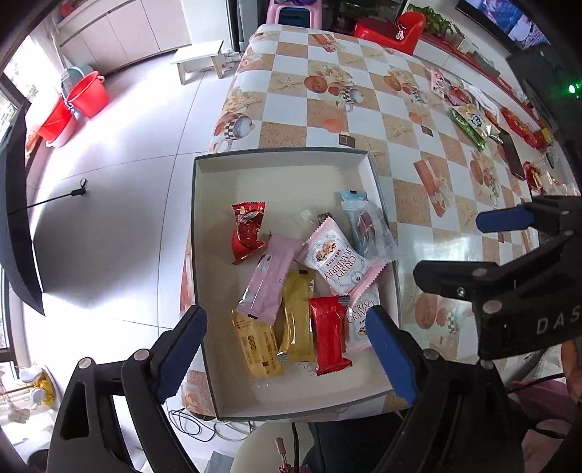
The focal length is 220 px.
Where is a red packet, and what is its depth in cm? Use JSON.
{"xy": [248, 231], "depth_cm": 20.8}
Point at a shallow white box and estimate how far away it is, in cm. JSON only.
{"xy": [280, 170], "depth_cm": 25.6}
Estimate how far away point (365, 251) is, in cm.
20.5
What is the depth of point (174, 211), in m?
0.798
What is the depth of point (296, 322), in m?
0.208
